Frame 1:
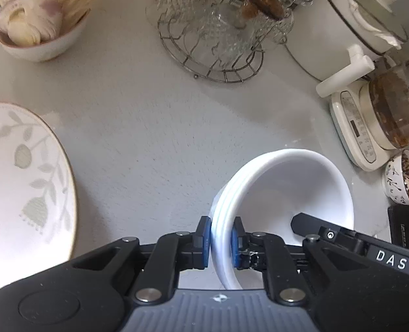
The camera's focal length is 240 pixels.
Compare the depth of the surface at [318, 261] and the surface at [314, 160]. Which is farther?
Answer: surface at [314, 160]
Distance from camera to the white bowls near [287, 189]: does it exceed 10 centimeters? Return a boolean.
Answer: True
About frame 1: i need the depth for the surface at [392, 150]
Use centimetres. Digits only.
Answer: 39.7
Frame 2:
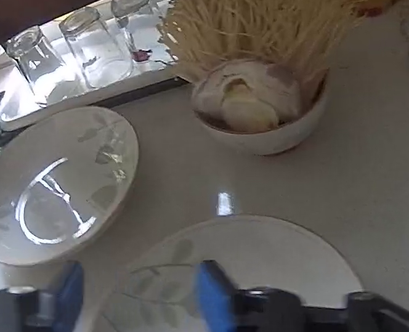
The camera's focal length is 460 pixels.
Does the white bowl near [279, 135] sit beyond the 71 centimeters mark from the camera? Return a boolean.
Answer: False
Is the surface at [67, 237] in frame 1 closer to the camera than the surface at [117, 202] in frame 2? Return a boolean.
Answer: True
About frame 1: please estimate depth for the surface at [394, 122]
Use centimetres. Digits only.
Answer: 33.3
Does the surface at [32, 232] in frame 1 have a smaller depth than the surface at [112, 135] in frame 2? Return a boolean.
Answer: True
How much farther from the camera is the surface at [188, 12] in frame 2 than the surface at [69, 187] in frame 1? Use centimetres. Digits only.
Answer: 19.0
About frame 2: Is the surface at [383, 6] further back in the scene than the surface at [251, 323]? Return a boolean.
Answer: True
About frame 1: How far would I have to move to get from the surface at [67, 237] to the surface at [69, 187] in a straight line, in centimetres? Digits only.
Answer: 4.1
